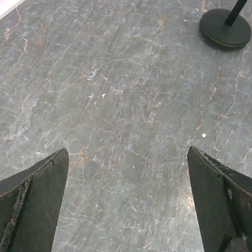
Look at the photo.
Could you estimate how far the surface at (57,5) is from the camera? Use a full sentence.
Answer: Measured from the camera, the surface at (57,5) is 606 mm away.
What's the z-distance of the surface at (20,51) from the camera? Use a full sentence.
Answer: The picture puts the surface at (20,51) at a depth of 547 mm.
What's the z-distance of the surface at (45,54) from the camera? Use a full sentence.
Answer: In this image, the depth of the surface at (45,54) is roughly 537 mm.
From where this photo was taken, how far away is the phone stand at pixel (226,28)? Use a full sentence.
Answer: Measured from the camera, the phone stand at pixel (226,28) is 506 mm away.
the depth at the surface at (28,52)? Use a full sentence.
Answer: From the lens, the surface at (28,52) is about 542 mm away.
